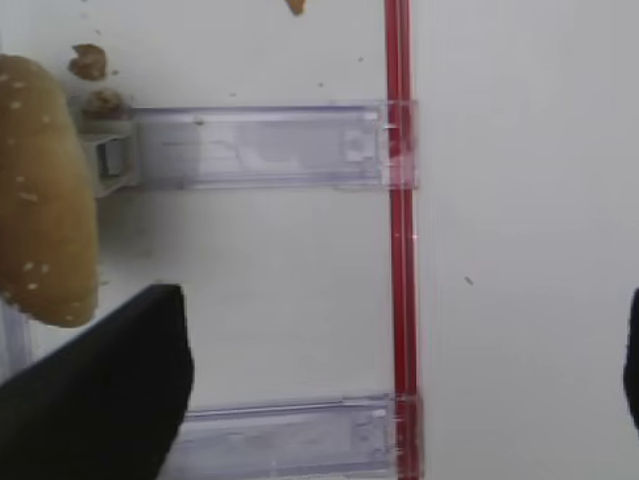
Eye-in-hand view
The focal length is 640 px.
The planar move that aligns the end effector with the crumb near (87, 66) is 126 mm to the left and 14 mm up.
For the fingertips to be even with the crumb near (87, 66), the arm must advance 154 mm.
